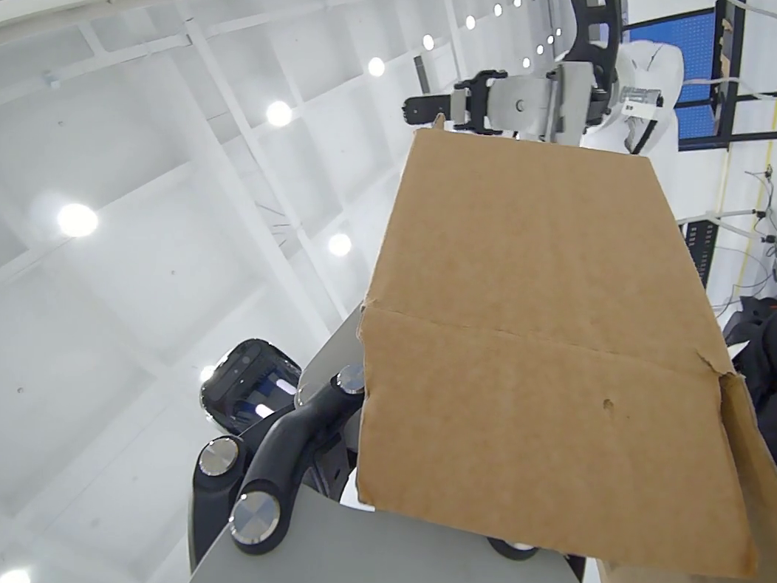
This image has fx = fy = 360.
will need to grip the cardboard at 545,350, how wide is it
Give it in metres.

Best guess: 0.08 metres.

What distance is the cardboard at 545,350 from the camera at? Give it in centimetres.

The camera is 7 centimetres from the cardboard at 545,350.

